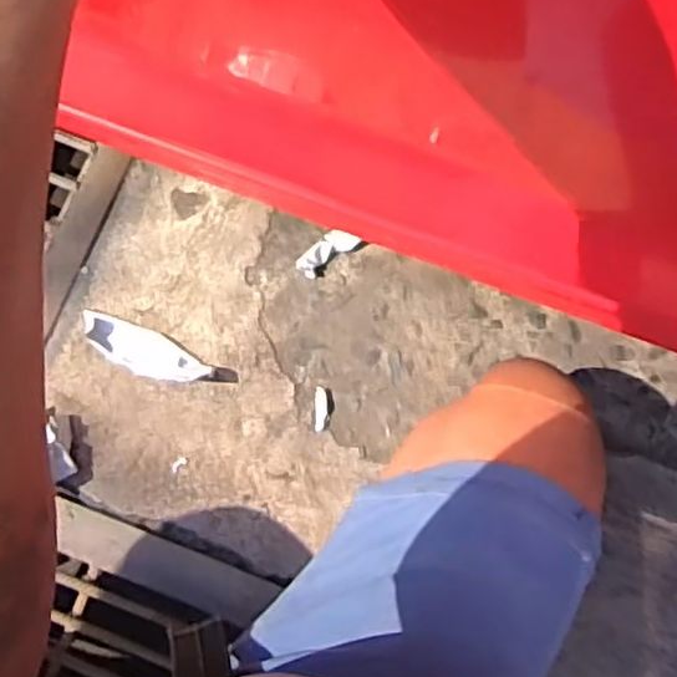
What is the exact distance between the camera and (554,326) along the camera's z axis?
2.691ft

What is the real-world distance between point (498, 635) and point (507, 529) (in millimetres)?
67

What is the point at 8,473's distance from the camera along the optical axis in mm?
205

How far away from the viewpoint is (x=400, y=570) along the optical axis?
0.545 m

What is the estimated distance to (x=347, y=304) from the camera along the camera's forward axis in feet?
2.715

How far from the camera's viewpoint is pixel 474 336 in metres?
0.817

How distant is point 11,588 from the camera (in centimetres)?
21.8

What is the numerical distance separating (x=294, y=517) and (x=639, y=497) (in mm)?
323

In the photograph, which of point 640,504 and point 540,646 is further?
point 640,504

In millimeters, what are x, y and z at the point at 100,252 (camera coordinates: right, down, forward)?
(-247, -90, 843)

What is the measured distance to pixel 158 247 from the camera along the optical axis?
0.839m

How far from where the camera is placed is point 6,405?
19.6 centimetres

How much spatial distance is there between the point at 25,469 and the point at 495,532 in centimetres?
39.2

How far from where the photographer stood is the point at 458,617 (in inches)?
20.62

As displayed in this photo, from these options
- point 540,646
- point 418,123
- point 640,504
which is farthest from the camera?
point 640,504

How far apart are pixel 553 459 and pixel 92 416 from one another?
1.467 ft

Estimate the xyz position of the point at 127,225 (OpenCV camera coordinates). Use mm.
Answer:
(-220, -117, 850)

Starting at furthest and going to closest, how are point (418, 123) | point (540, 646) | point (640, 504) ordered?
point (640, 504) > point (540, 646) > point (418, 123)

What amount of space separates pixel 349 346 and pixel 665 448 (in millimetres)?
317

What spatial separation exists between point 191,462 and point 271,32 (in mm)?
427

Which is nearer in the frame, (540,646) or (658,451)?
(540,646)

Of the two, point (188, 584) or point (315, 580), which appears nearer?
point (315, 580)

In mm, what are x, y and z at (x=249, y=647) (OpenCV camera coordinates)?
(-60, 209, 547)
